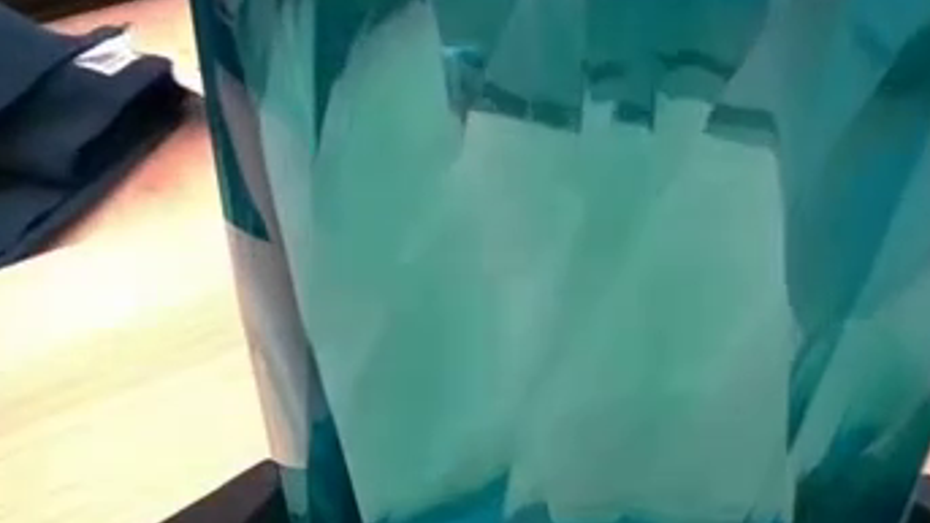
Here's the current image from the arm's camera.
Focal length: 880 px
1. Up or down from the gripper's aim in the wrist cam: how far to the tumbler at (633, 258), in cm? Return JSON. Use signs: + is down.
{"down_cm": -3.9}
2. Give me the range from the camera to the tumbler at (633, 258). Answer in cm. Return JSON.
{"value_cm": 6.5}
